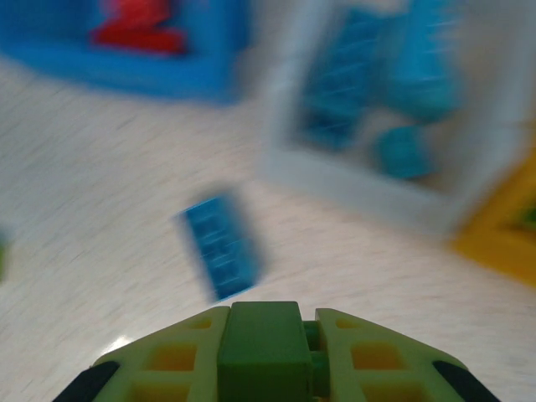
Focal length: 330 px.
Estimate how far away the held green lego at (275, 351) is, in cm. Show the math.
Actual size ≈ 1.8 cm
Edges: (219, 351), (310, 351)
Apparent size = 310 - 219 = 91 px
Distance from the camera = focal length × actual size / apparent size = 330 × 1.8 / 91 = 6.5 cm
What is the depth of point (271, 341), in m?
0.070
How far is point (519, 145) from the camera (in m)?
0.150
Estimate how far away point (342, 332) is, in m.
0.074
